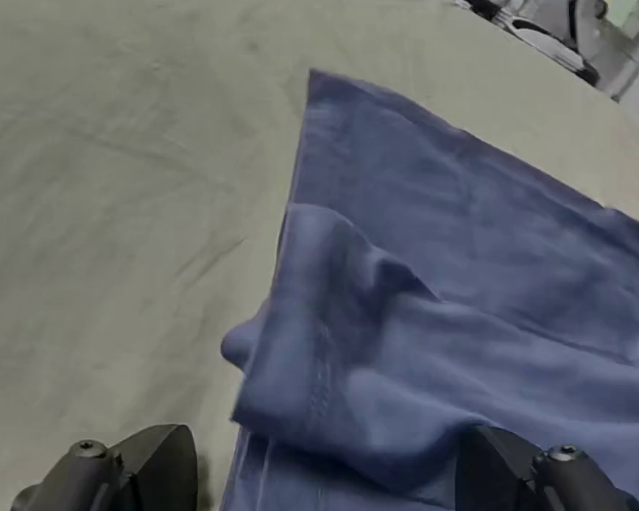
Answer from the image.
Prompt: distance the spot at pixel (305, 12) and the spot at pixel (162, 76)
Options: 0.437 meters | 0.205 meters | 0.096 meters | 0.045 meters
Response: 0.205 meters

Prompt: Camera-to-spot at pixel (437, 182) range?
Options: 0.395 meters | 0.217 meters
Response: 0.217 meters

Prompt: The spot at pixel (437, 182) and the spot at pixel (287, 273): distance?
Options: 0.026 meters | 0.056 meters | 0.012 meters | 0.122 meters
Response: 0.122 meters

